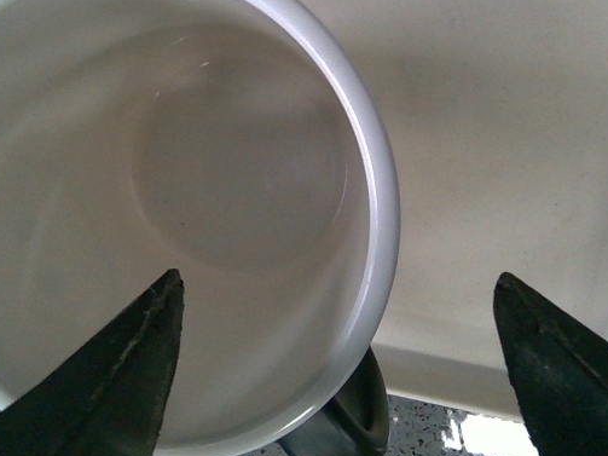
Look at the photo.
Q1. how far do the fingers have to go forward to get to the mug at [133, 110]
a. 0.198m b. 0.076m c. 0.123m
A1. b

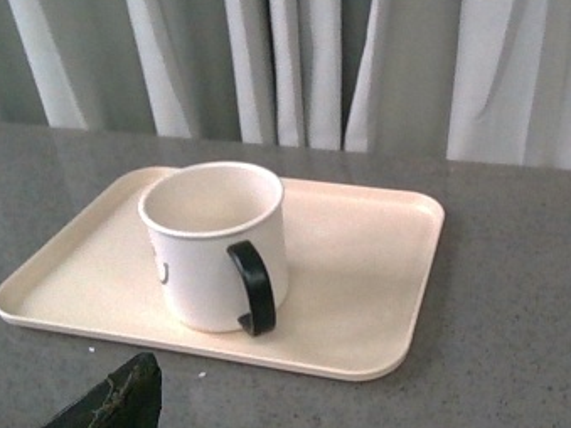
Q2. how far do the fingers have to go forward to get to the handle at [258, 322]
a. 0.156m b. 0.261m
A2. b

